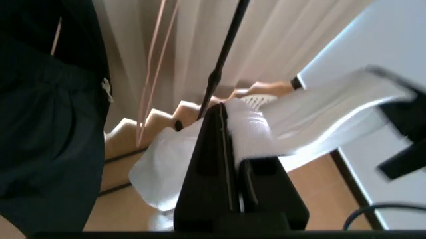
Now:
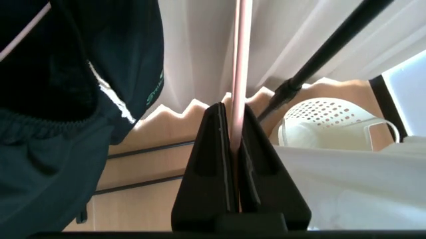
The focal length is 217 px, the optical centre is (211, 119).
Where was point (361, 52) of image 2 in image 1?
[276, 59]
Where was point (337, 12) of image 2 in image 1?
[249, 31]
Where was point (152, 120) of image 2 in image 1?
[117, 133]
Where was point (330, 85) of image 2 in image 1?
[262, 87]
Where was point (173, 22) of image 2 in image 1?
[131, 43]
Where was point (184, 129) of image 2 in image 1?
[147, 137]
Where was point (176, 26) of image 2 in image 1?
[133, 47]
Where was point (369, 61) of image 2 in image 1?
[284, 65]
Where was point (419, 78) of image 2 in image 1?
[319, 75]
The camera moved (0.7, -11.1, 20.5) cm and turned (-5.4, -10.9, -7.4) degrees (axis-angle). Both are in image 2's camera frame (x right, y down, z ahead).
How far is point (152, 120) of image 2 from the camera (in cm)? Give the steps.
In image 1: (117, 133)
Lens distortion: small
Without the rotation = (117, 133) rotated by (5.4, 10.9, 7.4) degrees = (163, 103)
Parallax in y = 103 − 120 = -17 px
Pixels from centre = 103 − 119 = -16 px
Depth = (focal length × move down − pixels from centre × move ahead) ÷ parallax = (217 × (-11.1) − (-16) × 20.5) ÷ (-17) = (-2408.7 − (-328)) ÷ (-17) = -2080.7 ÷ (-17) = 122.4 cm
